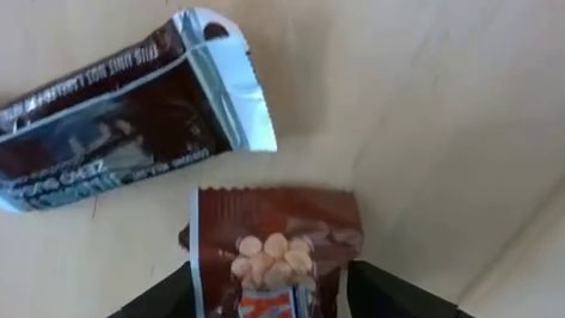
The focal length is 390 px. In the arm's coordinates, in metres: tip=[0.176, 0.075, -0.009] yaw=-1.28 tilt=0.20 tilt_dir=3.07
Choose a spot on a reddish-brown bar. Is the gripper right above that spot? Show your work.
Reddish-brown bar: at (274, 313)
Where the gripper would land: (278, 277)
Offset right in the image: about -0.001 m
Offset up in the image: about 0.004 m
Image right, in the arm's axes = (cos(yaw), sin(yaw)) = (cos(-1.28), sin(-1.28)) = (0.287, -0.958)
Image up, in the arm's axes = (-sin(yaw), cos(yaw)) = (0.958, 0.287)
Move = offset right * image right + offset up * image up = -0.001 * (0.287, -0.958) + 0.004 * (0.958, 0.287) = (0.004, 0.002) m
New position = tip + move = (0.176, 0.075) + (0.004, 0.002) = (0.180, 0.077) m
Distance to move = sqrt(0.004^2 + 0.002^2) = 0.004 m
Lined up (within 0.02 m)? 0.004 < 0.02, so yes
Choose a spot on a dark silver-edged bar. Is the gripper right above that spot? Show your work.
Dark silver-edged bar: at (96, 116)
Where the gripper would land: (278, 277)
Offset right in the image: about -0.038 m
Offset up in the image: about 0.049 m
Image right, in the arm's axes = (cos(yaw), sin(yaw)) = (cos(-1.28), sin(-1.28)) = (0.287, -0.958)
Image up, in the arm's axes = (-sin(yaw), cos(yaw)) = (0.958, 0.287)
Move = offset right * image right + offset up * image up = -0.038 * (0.287, -0.958) + 0.049 * (0.958, 0.287) = (0.036, 0.050) m
New position = tip + move = (0.176, 0.075) + (0.036, 0.050) = (0.212, 0.125) m
Distance to move = sqrt(0.036^2 + 0.050^2) = 0.062 m
Lined up (within 0.02 m)? 0.062 >= 0.02, so no
